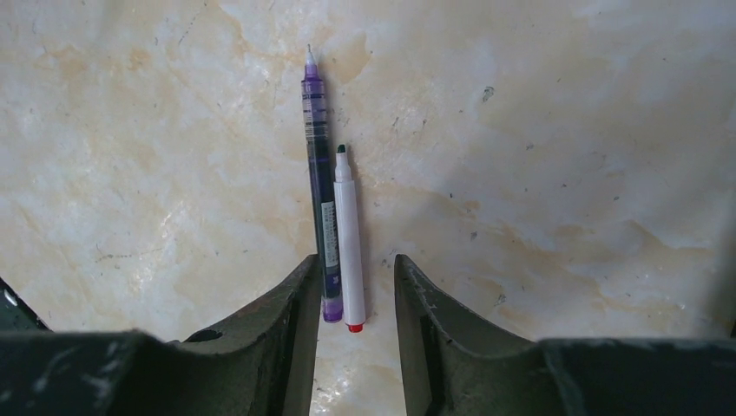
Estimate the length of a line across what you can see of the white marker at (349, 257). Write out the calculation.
Real size ≈ 8.6 cm
Endpoints: (341, 145), (356, 332)
Apparent size = √((356 − 341)² + (332 − 145)²) = 188 px
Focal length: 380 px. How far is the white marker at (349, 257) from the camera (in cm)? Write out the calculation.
Distance = focal length × real size / apparent size = 380 × 8.6 / 188 = 17.4 cm
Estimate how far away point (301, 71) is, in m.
0.162
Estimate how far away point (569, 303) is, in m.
0.150
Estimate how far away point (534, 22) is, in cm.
13.1
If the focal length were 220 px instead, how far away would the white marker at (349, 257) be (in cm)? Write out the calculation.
Distance = focal length × real size / apparent size = 220 × 8.6 / 188 = 10.1 cm
